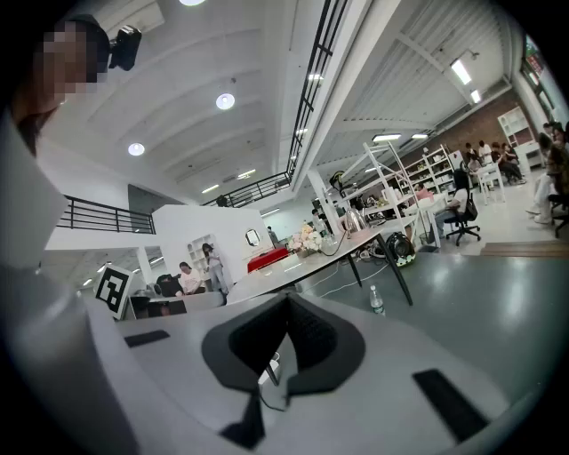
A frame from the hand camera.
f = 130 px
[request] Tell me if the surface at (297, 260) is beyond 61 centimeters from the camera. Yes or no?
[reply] Yes.
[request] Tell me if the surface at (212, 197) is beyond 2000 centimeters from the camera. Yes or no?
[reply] No.
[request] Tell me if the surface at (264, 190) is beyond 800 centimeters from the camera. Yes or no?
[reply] No.
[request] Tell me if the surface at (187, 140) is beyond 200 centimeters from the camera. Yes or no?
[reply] Yes.
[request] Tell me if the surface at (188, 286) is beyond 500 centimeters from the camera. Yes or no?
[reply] No.
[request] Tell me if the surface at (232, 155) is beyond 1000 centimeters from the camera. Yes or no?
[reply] No.
